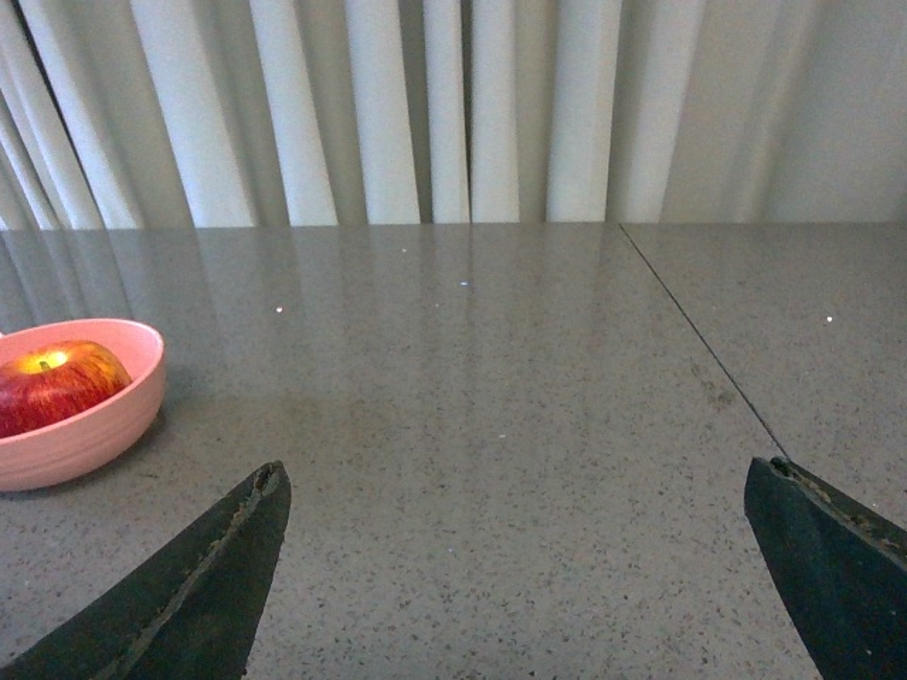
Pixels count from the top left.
Prompt: How far is the apple at (x=51, y=383) laterally from where the fingertips are in metres? Roughly is fine. Reply in plain English.
Response: For the apple at (x=51, y=383): 0.24 m left.

Prompt: How much space is there between your fingertips and the bowl at (x=46, y=456) in metres? Roughly is fine. Reply in plain English.
Response: roughly 0.29 m

